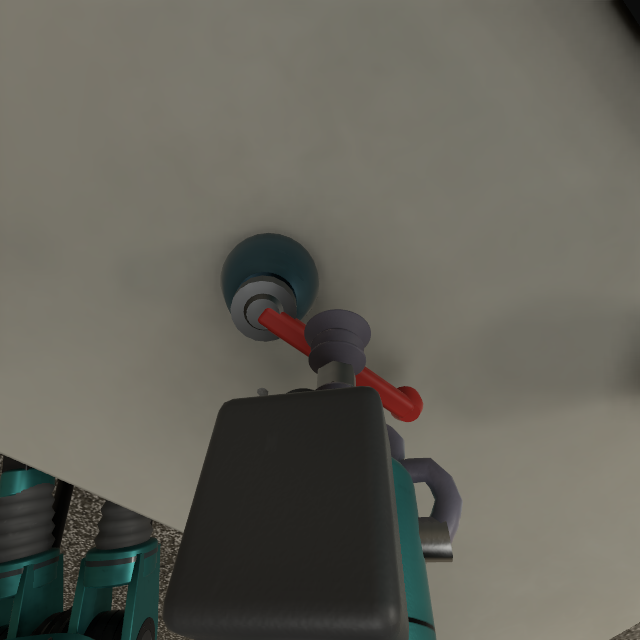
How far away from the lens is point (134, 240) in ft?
0.769

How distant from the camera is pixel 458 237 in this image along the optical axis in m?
0.245

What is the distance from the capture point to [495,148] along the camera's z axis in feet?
0.735

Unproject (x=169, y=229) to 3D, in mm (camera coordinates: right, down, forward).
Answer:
(-97, -58, 233)

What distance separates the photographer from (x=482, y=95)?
212mm

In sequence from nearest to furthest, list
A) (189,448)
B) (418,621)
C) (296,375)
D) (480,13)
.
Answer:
(418,621)
(480,13)
(296,375)
(189,448)

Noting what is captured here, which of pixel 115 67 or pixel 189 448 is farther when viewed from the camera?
pixel 189 448

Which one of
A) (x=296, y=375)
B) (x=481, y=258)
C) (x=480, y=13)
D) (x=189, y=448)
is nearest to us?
(x=480, y=13)

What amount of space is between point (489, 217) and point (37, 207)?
288 mm

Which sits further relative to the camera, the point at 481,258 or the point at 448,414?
the point at 448,414

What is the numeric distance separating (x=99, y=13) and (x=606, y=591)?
69.5cm

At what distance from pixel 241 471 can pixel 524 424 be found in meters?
0.326

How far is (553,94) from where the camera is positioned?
0.214m

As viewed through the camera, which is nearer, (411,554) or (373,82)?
(411,554)

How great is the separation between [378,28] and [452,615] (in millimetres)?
568

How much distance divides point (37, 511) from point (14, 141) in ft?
2.340

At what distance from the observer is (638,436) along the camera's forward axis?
327mm

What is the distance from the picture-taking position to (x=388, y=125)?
21.6 cm

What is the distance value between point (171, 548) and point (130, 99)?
1.746 m

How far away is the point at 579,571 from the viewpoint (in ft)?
1.324

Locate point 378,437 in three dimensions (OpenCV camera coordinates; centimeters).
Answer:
(0.9, 1.9, 5.8)

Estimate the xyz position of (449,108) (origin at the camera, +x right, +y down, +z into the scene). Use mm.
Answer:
(77, -125, 214)

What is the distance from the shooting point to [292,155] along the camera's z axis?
0.219 m
